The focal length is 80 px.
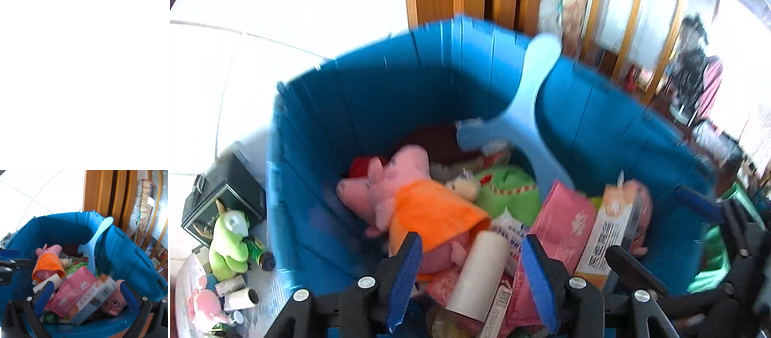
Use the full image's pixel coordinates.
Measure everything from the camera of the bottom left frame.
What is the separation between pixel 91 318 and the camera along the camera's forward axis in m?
0.192

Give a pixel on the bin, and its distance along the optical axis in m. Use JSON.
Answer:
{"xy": [121, 254], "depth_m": 0.224}

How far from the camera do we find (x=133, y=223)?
0.670m

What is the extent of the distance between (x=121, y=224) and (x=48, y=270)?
29.96 inches

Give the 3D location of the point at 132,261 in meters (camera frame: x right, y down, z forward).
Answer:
(0.124, 0.019, 0.178)

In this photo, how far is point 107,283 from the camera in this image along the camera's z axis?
5.43 inches

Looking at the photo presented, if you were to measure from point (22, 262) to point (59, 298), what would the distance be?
14.3cm

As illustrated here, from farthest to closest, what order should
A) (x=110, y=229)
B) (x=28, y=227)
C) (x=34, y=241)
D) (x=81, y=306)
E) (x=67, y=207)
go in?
1. (x=67, y=207)
2. (x=34, y=241)
3. (x=28, y=227)
4. (x=110, y=229)
5. (x=81, y=306)

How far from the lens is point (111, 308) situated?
0.164 m

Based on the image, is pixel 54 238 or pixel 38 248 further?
pixel 54 238

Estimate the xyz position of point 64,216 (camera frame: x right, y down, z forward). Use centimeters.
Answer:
(-12.6, -23.8, 45.1)

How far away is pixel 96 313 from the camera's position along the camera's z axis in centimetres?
21.3

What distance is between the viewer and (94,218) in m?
0.424

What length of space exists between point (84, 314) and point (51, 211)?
28.78 inches

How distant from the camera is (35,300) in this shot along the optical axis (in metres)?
0.060

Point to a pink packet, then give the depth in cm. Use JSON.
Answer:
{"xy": [75, 290], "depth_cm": 18.9}

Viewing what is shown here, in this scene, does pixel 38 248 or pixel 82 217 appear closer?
pixel 38 248

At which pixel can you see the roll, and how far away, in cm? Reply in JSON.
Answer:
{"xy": [55, 279], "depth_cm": 22.3}

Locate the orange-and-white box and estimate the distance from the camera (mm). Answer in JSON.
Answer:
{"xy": [92, 300], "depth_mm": 136}

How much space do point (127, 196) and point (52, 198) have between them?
660mm

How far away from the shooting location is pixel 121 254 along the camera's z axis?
224mm
